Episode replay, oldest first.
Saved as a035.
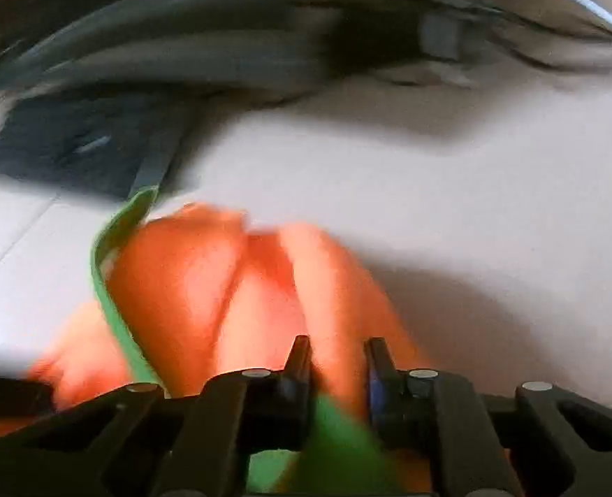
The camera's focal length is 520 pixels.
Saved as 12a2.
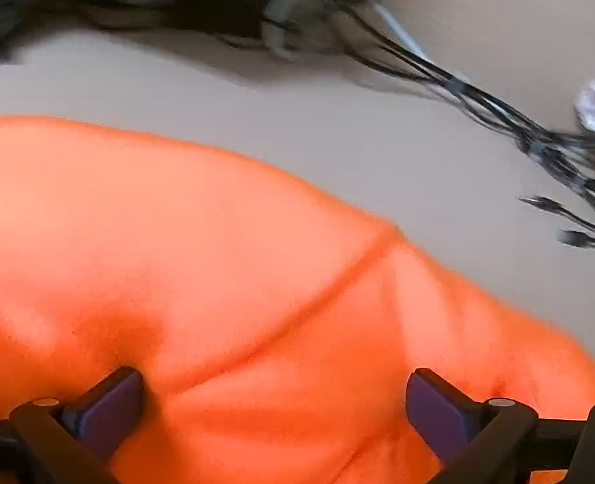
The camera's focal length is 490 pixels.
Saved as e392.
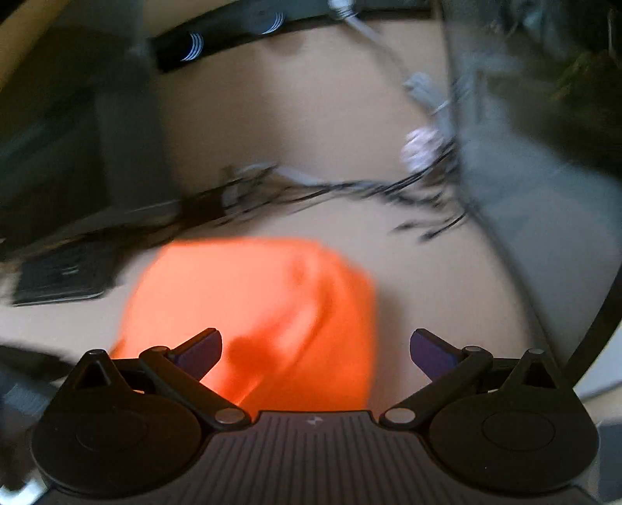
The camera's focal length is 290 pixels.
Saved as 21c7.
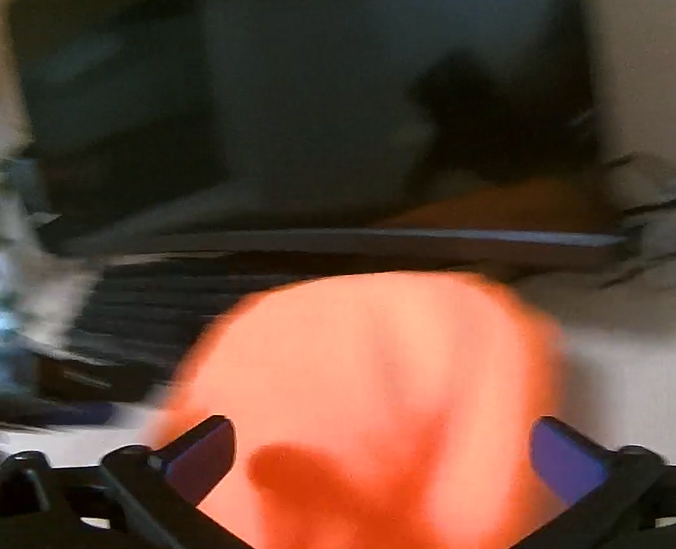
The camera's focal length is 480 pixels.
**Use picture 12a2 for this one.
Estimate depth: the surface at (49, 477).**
6.1 centimeters

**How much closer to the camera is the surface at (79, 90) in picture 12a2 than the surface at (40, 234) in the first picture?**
8.9 centimeters

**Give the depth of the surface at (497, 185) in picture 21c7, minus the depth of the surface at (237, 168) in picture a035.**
-16.1 centimeters

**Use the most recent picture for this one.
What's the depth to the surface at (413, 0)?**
18.7 centimeters

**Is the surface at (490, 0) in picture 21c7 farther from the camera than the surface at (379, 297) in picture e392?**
no

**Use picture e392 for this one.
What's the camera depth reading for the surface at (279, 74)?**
37.7 centimeters

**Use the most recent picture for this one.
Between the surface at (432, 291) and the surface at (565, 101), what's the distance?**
10.0 centimeters

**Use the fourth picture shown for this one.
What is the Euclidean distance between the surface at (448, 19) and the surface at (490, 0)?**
2.1 centimeters

